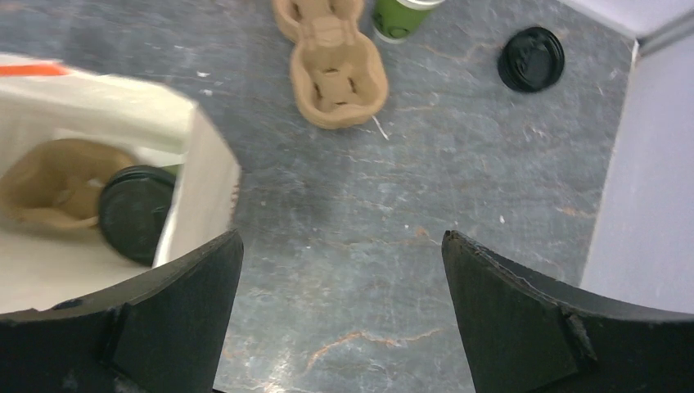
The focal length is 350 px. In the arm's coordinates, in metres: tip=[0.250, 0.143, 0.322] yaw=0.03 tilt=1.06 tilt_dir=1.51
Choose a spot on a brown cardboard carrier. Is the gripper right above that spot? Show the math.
Brown cardboard carrier: pixel (335, 65)
Spot straight below the gripper: (305, 249)
Gap right in the image ≈ 0.031 m
Gap up in the image ≈ 0.226 m
Image right, in the arm's axes = (cos(yaw), sin(yaw)) = (cos(0.03), sin(0.03)) = (1.000, 0.030)
Image up, in the arm's axes = (-sin(yaw), cos(yaw)) = (-0.030, 1.000)
Move = gap right × image right + gap up × image up = 0.031 × (1.000, 0.030) + 0.226 × (-0.030, 1.000) = (0.024, 0.227) m
Target = tip + move = (0.250, 0.143) + (0.024, 0.227) = (0.274, 0.370) m
Distance to move = √(0.024² + 0.227²) = 0.228 m
Lined up (within 0.02 m)? 0.228 ≥ 0.02, so no
